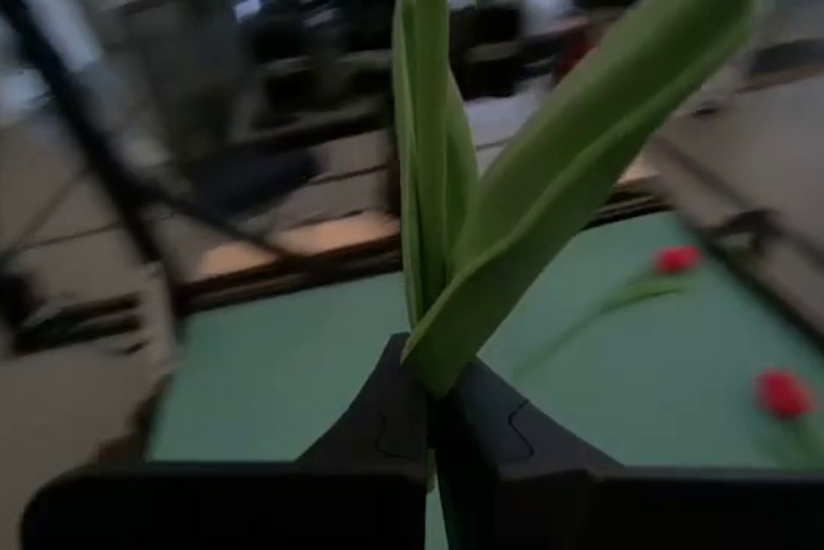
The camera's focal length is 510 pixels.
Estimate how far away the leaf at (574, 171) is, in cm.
7.6
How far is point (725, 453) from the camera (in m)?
0.459
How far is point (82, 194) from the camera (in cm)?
339.1
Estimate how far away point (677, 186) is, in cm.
226.1
